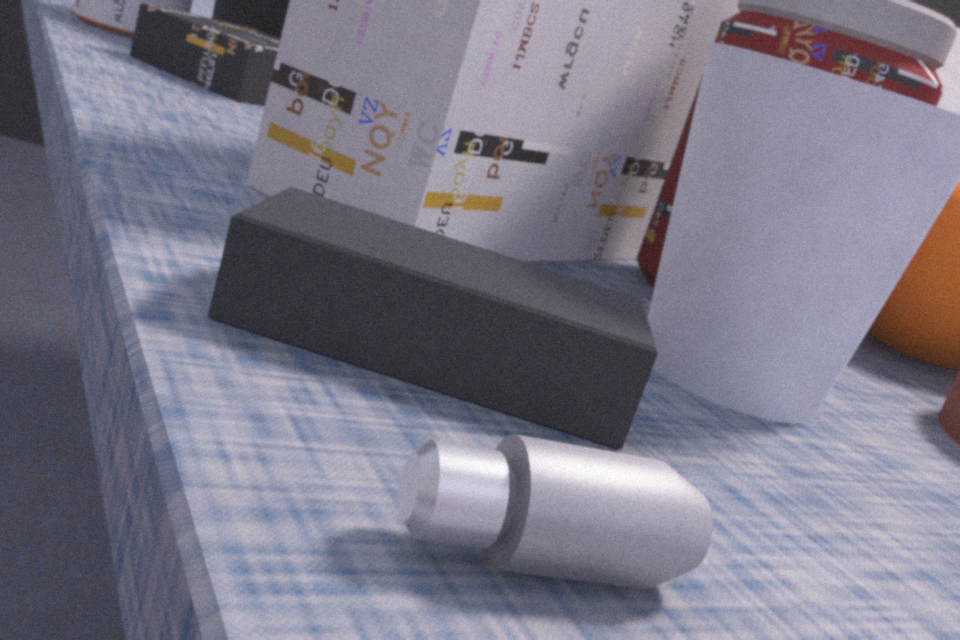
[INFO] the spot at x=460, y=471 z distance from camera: 13.2 cm
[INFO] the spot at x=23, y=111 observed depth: 279.0 cm
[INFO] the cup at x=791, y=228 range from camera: 23.1 cm
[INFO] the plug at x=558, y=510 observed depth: 13.3 cm
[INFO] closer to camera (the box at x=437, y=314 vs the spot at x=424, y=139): the box at x=437, y=314
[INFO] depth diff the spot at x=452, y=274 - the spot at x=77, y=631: -81.8 cm
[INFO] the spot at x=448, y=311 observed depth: 19.3 cm
